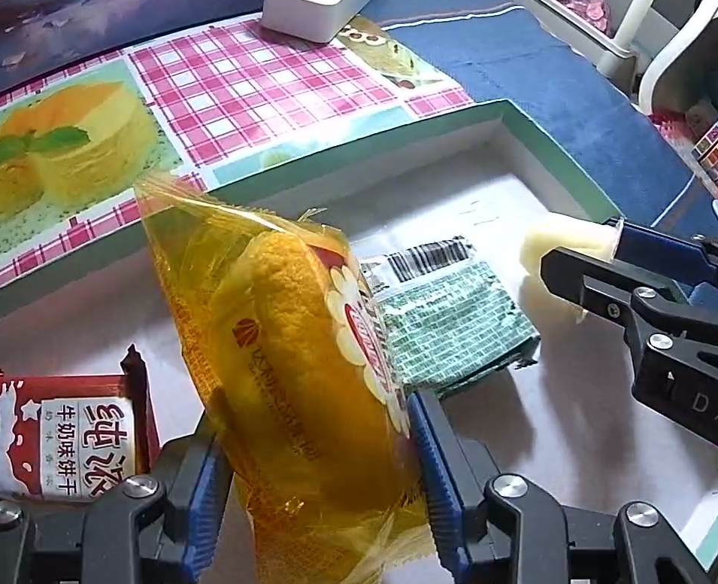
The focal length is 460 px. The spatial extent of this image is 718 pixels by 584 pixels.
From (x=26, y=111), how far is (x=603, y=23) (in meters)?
0.612

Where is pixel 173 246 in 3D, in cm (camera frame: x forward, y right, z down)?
(9.7, -4.1, -1.0)

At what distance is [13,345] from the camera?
0.442ft

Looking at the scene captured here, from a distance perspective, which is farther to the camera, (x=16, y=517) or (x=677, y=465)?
(x=677, y=465)

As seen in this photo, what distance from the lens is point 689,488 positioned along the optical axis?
0.167 metres

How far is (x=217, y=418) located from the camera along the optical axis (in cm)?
9.3

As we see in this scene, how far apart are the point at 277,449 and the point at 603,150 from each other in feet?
0.947

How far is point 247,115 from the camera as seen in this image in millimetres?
221

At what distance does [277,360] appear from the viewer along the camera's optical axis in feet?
0.293

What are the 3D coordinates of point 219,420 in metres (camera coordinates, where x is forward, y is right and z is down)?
(0.092, -0.029, 0.027)

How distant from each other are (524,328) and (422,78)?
18.2 cm

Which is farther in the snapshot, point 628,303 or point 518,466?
point 518,466

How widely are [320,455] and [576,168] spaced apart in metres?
0.192

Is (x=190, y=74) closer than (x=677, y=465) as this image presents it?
No

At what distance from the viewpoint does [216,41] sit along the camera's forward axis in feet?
0.826

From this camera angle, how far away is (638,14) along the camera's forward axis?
0.327 m

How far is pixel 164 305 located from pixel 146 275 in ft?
0.043

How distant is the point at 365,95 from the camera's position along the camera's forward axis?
0.246m

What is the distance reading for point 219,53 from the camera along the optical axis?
246 millimetres

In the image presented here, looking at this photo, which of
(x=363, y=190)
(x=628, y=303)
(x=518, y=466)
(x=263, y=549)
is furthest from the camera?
(x=363, y=190)

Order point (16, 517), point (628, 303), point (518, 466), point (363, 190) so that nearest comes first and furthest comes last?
point (16, 517)
point (628, 303)
point (518, 466)
point (363, 190)

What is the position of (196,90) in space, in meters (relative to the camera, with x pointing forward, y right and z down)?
(0.226, -0.088, -0.111)

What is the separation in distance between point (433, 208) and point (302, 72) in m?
0.118
